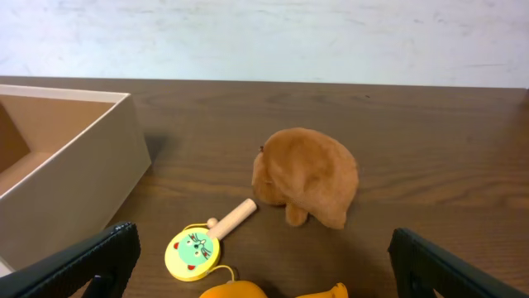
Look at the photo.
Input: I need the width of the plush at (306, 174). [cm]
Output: 10.5 centimeters
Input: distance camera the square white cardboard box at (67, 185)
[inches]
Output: 9.0 inches
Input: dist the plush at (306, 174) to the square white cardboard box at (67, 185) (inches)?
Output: 8.2 inches
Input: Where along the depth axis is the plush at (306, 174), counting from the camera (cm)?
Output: 24.5 centimeters
